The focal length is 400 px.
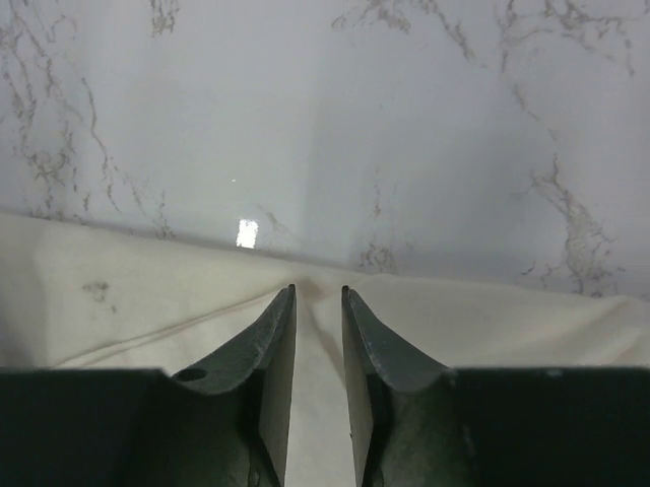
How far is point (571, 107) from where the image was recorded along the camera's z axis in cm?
15.4

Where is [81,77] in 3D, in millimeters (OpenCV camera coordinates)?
(-124, -86, 202)

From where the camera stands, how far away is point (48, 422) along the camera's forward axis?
3.1 cm

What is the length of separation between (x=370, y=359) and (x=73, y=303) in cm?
20.0

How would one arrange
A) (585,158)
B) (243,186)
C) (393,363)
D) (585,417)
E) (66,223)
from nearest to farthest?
1. (585,417)
2. (393,363)
3. (585,158)
4. (243,186)
5. (66,223)

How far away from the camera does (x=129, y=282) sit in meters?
0.21

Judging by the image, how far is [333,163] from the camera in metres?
0.18

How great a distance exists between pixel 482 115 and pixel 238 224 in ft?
0.39

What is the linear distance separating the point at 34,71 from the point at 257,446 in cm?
23.4

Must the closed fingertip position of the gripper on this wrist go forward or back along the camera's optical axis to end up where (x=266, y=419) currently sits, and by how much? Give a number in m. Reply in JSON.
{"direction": "back", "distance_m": 0.066}

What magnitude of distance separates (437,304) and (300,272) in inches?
2.47

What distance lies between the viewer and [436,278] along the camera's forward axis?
0.569 feet

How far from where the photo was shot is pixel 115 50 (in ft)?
0.64

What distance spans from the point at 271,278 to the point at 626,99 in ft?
0.53

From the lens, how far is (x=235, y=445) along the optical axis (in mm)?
58

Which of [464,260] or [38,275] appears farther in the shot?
[38,275]

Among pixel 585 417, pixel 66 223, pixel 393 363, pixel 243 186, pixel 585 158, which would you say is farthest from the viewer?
pixel 66 223

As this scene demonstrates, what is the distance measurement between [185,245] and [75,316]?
0.270ft

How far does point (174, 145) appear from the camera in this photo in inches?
7.65

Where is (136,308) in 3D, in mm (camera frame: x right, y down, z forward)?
(-98, 34, 208)

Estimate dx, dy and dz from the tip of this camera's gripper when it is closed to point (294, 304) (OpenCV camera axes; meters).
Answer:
(-0.010, 0.004, 0.013)

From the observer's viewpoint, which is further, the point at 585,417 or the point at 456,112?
the point at 456,112

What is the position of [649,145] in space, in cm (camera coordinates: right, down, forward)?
(12.4, -3.8, 15.0)

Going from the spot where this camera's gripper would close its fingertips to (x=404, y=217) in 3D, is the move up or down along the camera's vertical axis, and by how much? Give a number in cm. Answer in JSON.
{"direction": "up", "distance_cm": 3.2}

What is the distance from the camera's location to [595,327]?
156 mm

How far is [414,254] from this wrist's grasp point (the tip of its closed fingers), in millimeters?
52

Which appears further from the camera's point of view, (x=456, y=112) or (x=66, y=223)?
(x=66, y=223)
